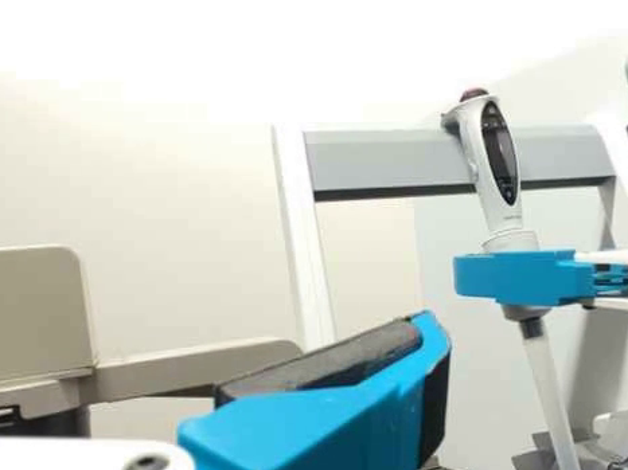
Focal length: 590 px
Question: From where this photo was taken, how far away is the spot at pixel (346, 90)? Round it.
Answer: 98 cm

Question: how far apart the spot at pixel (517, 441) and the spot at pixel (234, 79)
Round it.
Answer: 67 cm

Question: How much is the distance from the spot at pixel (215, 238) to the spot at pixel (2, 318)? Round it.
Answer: 60 cm

